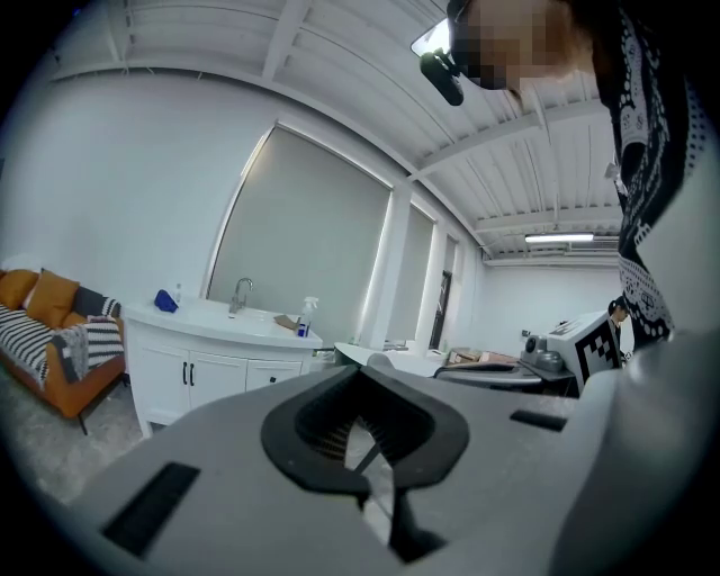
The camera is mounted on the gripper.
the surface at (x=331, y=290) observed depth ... 1.67 m
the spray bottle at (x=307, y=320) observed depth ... 0.94 m
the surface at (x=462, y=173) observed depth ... 1.79 m
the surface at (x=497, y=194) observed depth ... 1.89 m
